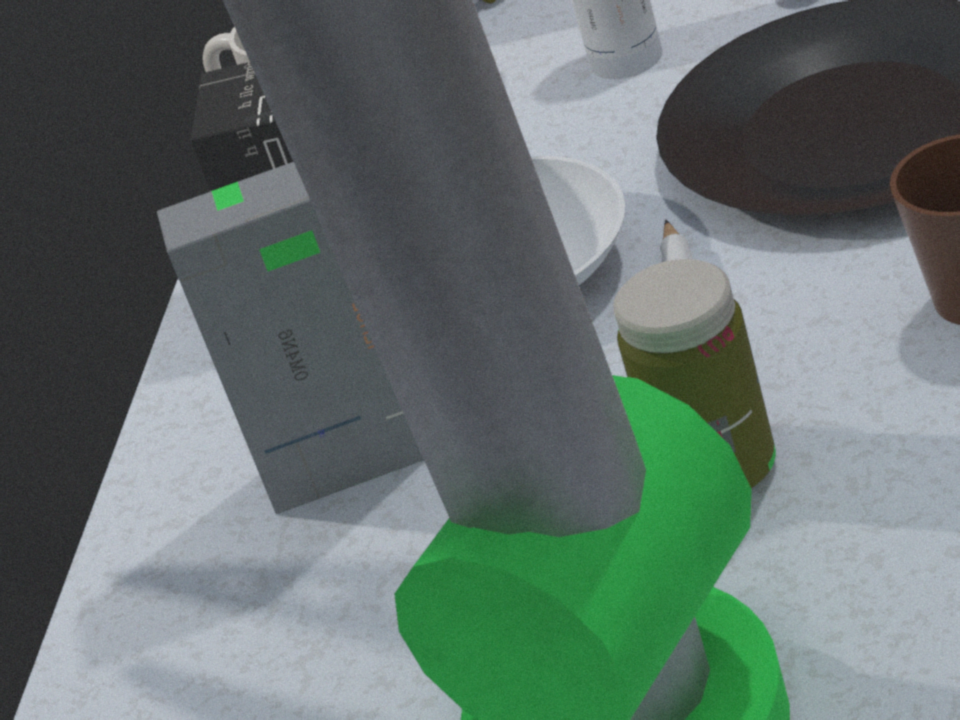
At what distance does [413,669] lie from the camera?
1.129 m

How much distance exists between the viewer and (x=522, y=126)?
1.484m

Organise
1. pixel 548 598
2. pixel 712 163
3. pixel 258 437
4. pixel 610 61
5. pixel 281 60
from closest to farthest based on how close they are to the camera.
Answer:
1. pixel 281 60
2. pixel 548 598
3. pixel 258 437
4. pixel 712 163
5. pixel 610 61

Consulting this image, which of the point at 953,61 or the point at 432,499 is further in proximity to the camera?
the point at 953,61

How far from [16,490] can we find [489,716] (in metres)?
1.828

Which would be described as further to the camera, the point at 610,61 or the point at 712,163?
the point at 610,61

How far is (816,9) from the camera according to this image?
1464mm

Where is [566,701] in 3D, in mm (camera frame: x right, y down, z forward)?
(34, 135, 960)

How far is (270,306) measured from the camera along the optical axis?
46.34 inches

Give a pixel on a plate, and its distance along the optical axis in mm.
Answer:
[816,106], 1409 mm

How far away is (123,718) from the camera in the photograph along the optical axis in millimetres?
1155

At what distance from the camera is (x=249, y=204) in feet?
3.810

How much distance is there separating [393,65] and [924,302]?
1.641 feet

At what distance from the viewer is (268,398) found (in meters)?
1.206

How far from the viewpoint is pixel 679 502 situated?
966mm

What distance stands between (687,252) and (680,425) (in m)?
0.342

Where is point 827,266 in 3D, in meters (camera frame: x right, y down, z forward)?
(0.185, -0.050, 1.292)

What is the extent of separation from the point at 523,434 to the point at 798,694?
223 millimetres
